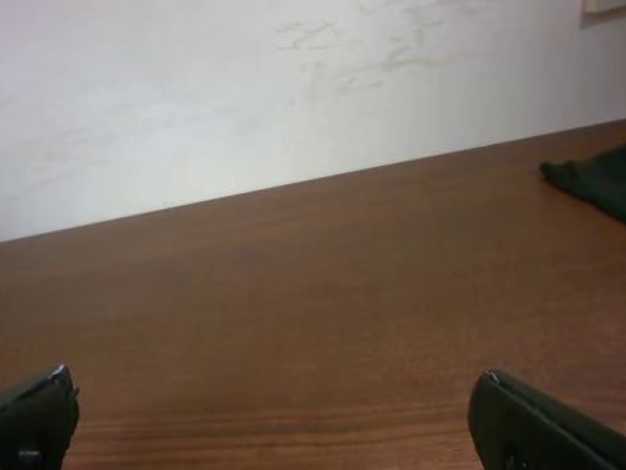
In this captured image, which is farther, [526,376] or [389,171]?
[389,171]

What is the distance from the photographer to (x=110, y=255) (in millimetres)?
545

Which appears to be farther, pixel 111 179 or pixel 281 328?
pixel 111 179

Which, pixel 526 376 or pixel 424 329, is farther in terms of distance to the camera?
pixel 424 329

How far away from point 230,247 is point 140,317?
13.5 cm

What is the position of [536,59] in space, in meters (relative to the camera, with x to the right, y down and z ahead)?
(0.284, -0.224, 0.565)

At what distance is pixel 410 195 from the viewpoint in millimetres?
533

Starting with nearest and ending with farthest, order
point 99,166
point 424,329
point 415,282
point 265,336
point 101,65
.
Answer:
point 424,329, point 265,336, point 415,282, point 101,65, point 99,166

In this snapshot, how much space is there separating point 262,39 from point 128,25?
0.173 m

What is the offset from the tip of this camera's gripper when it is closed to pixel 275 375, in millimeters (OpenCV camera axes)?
(-20, 73, 228)

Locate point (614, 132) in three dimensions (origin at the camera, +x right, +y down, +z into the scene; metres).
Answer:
(0.386, -0.132, 0.578)

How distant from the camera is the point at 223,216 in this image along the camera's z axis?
583mm

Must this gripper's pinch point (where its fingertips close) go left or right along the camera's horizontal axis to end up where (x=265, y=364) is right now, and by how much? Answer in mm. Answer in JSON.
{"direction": "left", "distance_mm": 29}

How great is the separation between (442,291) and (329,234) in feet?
0.511

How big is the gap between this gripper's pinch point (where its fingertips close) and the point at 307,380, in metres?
0.230

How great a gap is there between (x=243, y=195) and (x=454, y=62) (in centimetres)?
33.8

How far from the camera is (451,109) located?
592mm

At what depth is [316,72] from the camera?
55.8 cm

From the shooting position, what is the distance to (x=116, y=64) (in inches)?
21.23

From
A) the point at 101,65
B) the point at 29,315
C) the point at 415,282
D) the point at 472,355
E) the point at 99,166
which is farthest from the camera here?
the point at 99,166

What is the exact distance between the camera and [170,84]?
556mm

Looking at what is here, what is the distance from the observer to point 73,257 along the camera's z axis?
1.831ft

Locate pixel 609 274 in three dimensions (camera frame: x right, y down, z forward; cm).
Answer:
(23.3, 3.1, 35.5)

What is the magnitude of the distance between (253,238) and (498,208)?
0.899 feet

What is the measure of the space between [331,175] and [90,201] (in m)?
0.379

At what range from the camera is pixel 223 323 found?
38.4 cm

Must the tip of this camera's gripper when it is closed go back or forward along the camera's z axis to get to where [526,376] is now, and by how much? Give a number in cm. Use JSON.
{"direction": "forward", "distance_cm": 19.3}
